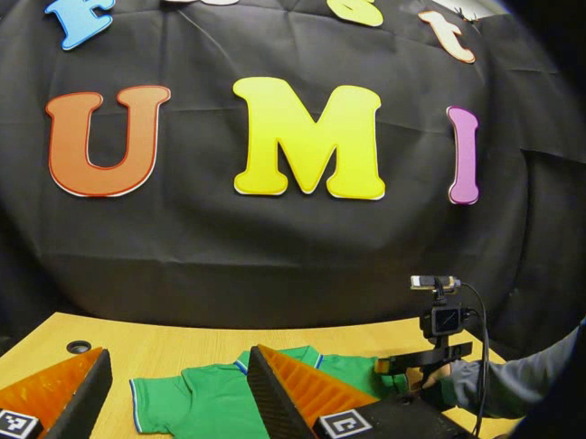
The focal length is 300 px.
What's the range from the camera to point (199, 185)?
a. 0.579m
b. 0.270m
a. 0.579m
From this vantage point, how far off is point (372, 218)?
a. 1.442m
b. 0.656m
b. 0.656m
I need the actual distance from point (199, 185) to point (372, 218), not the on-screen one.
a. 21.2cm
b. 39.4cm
b. 39.4cm
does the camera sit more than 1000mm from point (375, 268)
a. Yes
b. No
b. No
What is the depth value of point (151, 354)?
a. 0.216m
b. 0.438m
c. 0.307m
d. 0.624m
b. 0.438m
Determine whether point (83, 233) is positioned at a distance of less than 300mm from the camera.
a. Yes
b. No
b. No
